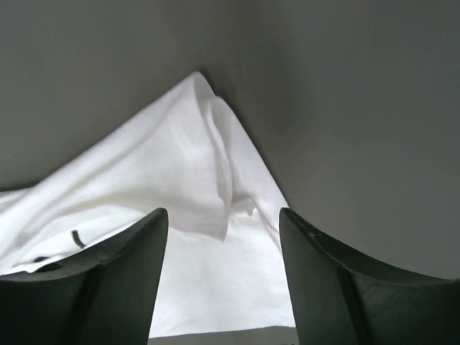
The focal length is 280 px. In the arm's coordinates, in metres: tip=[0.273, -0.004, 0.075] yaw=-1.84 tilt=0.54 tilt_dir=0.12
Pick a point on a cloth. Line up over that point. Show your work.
Cloth: at (182, 157)
Where the gripper would land: (243, 171)
Error right in the picture ~ -0.047 m
Error up in the picture ~ 0.007 m
Picture right, in the arm's axes = (cos(yaw), sin(yaw)) = (cos(-1.84), sin(-1.84)) = (-0.266, -0.964)
Picture up, in the arm's axes = (-sin(yaw), cos(yaw)) = (0.964, -0.266)
Move = error right * picture right + error up * picture up = -0.047 * (-0.266, -0.964) + 0.007 * (0.964, -0.266) = (0.019, 0.043) m
Target = tip + move = (0.273, -0.004) + (0.019, 0.043) = (0.292, 0.039) m
Length of the move = sqrt(0.019**2 + 0.043**2) = 0.047 m
Lined up to begin with (within 0.02 m)? 0.047 >= 0.02, so no
